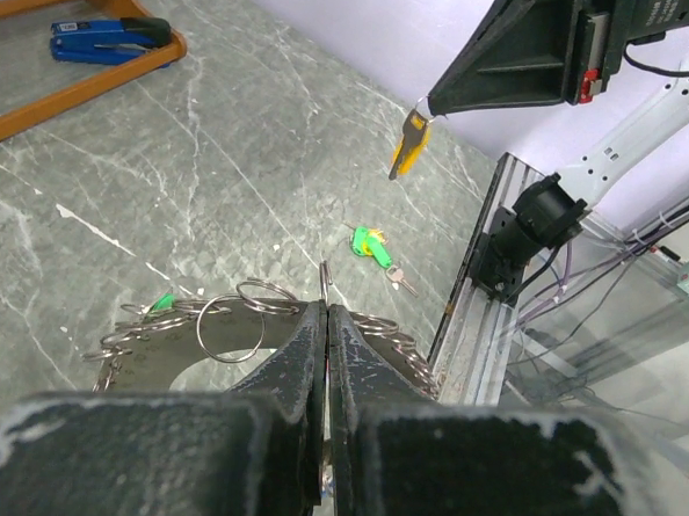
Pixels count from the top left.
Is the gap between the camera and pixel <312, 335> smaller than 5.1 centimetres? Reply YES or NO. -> NO
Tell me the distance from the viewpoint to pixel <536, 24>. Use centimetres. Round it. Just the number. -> 26
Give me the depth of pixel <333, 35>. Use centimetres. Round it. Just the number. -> 91
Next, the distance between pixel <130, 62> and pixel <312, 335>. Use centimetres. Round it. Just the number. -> 63
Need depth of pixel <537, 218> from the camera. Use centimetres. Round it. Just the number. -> 61
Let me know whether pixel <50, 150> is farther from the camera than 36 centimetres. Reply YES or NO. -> YES
